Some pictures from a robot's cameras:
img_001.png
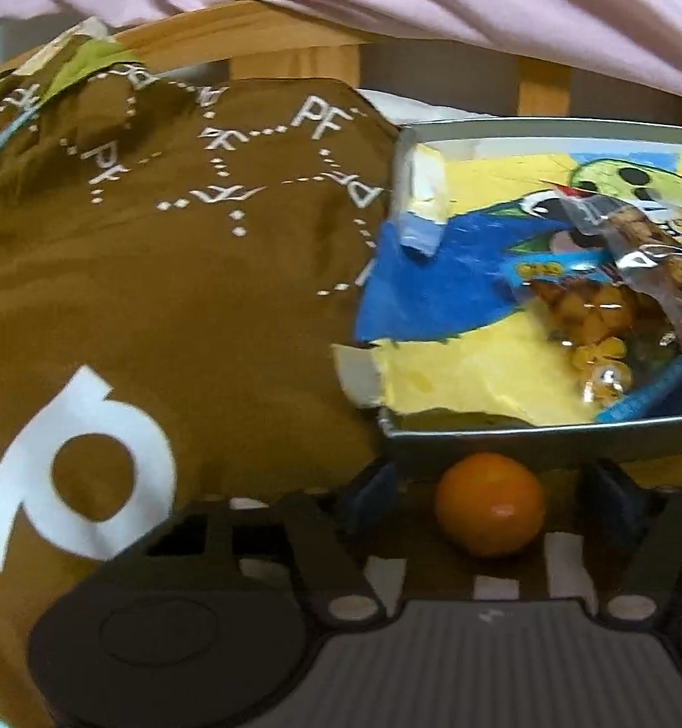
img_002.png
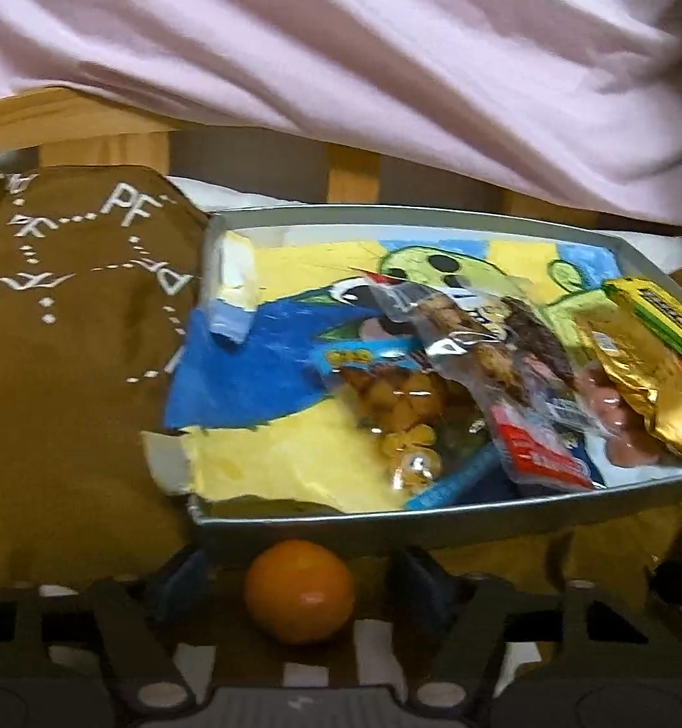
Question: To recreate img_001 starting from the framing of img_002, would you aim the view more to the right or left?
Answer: Left.

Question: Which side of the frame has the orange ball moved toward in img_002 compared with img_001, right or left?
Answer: Left.

